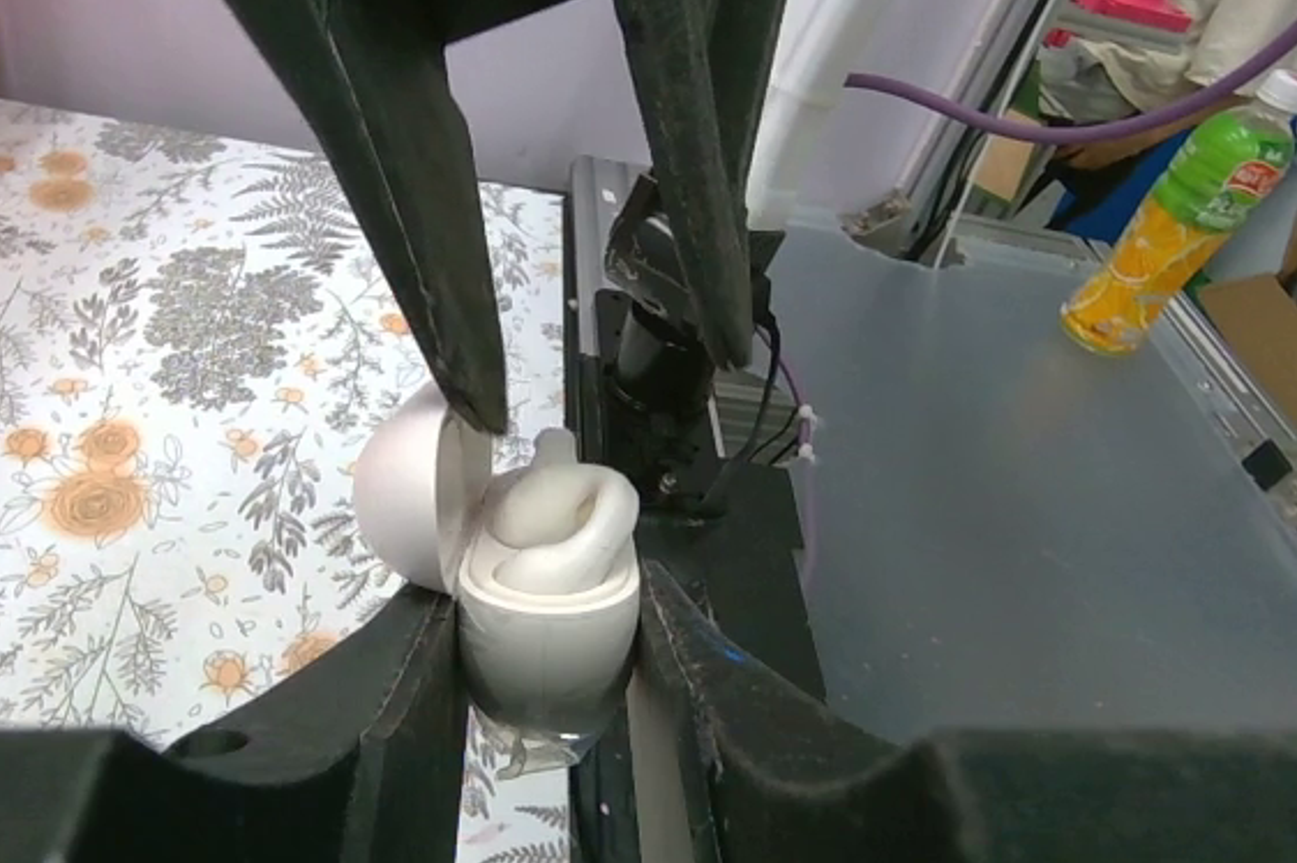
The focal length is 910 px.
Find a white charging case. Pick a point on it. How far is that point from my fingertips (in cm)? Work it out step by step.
Where the fingertips would meet: at (550, 575), depth ≈ 14.9 cm
White charging case: at (543, 654), depth ≈ 11.0 cm
Forward = object depth - fingertip depth = 11.0 - 14.9 = -3.9 cm
Right of the fingertips ≈ -0.1 cm
Down from the fingertips ≈ 0.5 cm
Total distance = sqrt(forward^2 + right^2 + down^2) = sqrt((-3.9)^2 + (-0.1)^2 + 0.5^2) = 3.9 cm
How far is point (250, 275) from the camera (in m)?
0.585
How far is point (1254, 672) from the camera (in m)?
0.521
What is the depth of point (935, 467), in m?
0.592
